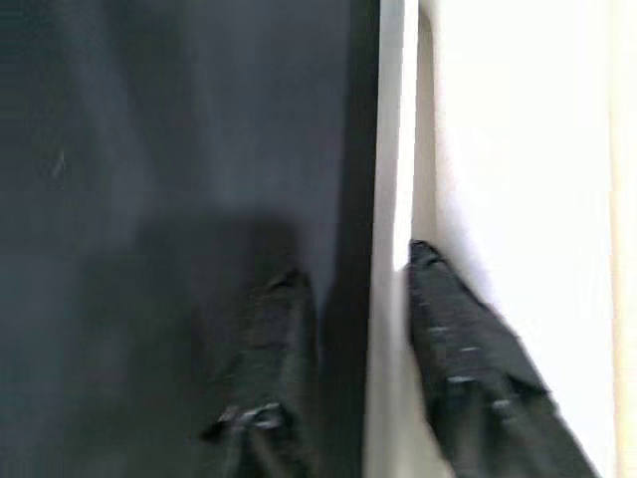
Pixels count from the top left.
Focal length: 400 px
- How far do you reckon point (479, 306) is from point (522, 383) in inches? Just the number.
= 0.6
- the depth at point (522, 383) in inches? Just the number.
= 2.4
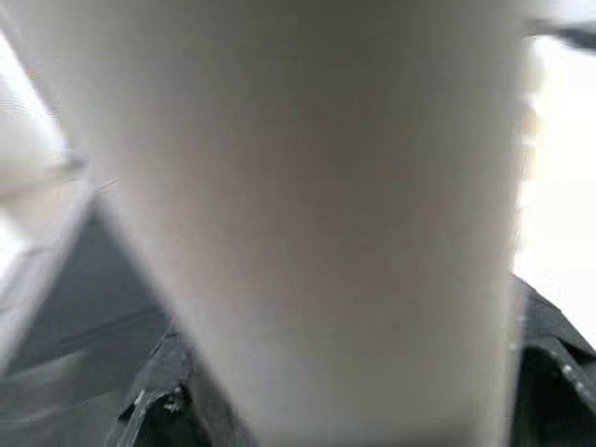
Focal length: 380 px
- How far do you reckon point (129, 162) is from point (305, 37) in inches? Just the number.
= 1.0
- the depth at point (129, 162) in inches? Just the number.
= 1.8
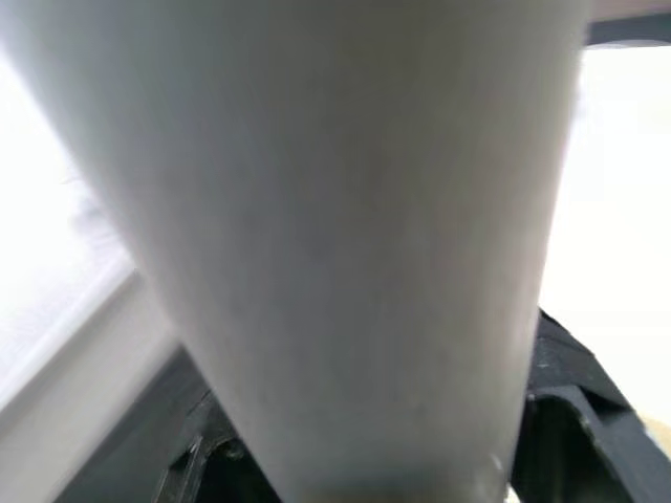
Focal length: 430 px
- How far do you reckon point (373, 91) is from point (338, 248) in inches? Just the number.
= 0.6
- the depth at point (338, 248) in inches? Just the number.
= 1.8
